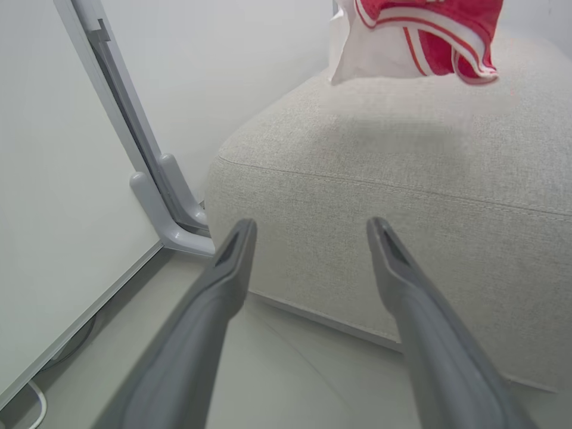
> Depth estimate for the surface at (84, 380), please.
54.5 centimetres
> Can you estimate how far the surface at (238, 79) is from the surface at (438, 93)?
60.7 centimetres
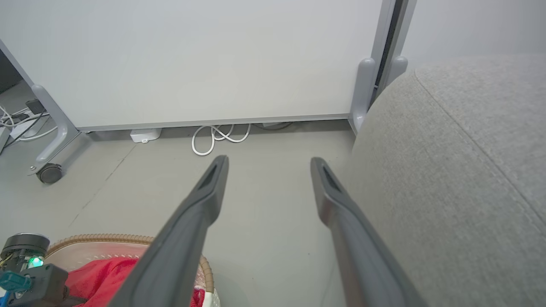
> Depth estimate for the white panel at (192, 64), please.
54.0 centimetres
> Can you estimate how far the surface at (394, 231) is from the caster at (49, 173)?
89.9 centimetres
